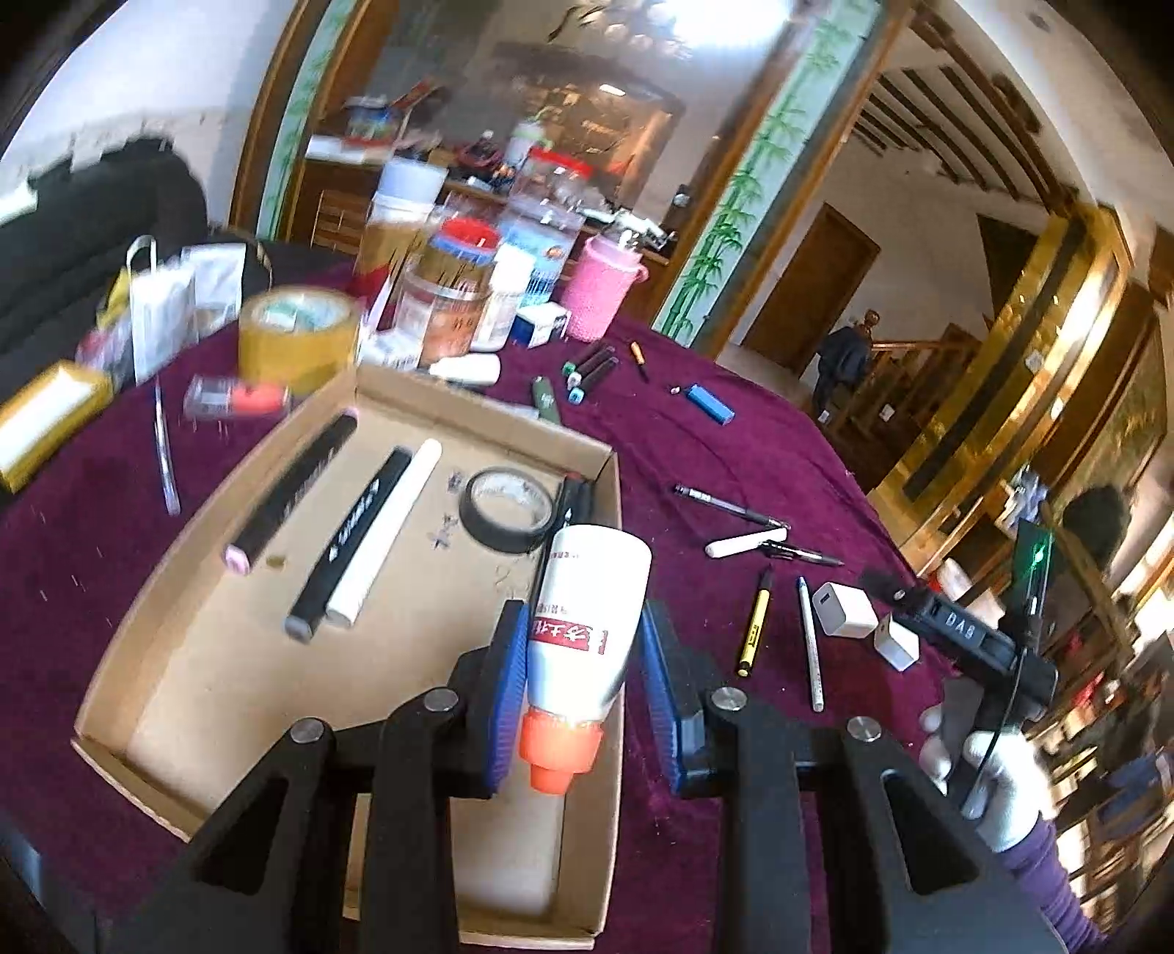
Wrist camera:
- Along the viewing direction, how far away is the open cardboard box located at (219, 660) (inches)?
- Estimated at 5.7 inches.
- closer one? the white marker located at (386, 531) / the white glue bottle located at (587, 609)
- The nearer one is the white glue bottle.
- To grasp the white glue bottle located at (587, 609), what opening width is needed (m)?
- 0.025 meters or so.
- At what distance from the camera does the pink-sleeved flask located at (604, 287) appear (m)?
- Depth: 0.553 meters.
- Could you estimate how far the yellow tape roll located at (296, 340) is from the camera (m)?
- Depth: 0.269 meters.
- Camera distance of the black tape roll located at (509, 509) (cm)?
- It's about 29.2 centimeters away.
